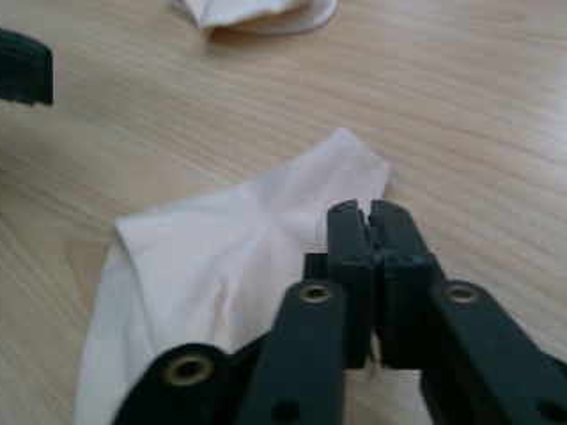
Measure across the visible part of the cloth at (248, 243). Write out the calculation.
Real span ≈ 11.2 cm
Edges: (87, 336), (386, 164)
Span in pixels = √((386 - 87)² + (336 - 164)²) = 345 px
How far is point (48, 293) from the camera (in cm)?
13.2
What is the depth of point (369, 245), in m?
0.084
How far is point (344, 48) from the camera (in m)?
0.200
